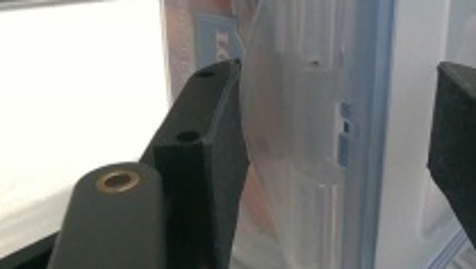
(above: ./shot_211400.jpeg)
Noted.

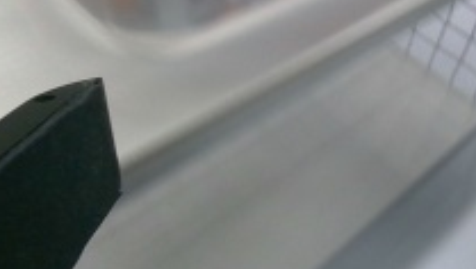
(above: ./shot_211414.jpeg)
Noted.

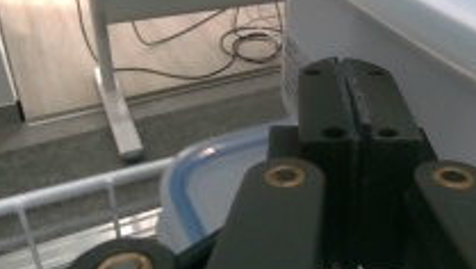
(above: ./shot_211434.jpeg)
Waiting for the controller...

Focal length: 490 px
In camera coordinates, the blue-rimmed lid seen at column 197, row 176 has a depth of 14.0 cm.
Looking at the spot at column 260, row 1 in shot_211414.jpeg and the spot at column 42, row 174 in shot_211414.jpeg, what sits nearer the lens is the spot at column 42, row 174 in shot_211414.jpeg.
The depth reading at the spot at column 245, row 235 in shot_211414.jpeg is 32.1 cm.
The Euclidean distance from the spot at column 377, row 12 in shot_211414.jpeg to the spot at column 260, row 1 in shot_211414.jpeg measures 4.2 cm.
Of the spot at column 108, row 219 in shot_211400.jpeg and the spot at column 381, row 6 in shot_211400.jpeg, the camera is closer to the spot at column 108, row 219 in shot_211400.jpeg.
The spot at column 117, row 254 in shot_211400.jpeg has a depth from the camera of 6.4 cm.
